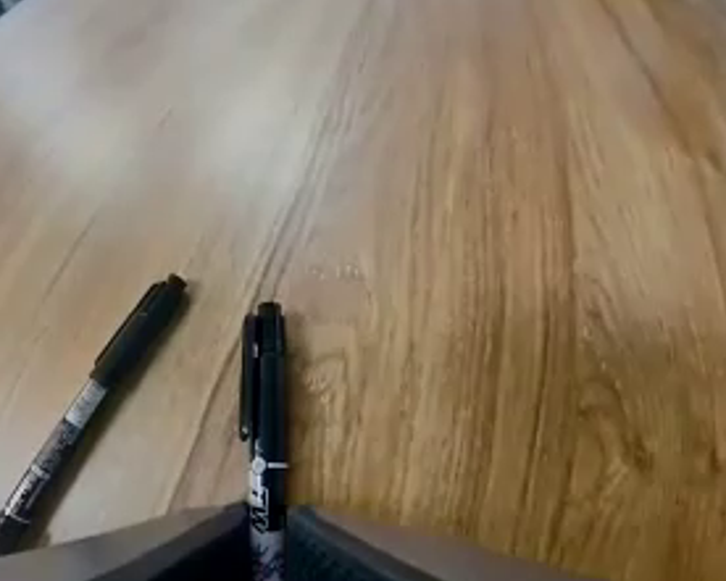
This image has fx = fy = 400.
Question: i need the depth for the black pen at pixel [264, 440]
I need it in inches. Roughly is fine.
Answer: roughly 4 inches

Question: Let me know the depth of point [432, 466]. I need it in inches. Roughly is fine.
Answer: roughly 4 inches

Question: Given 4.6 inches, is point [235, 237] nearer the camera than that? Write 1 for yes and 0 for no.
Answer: 0

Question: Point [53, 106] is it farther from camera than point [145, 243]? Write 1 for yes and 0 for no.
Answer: 1

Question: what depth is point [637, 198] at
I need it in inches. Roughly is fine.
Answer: roughly 7 inches

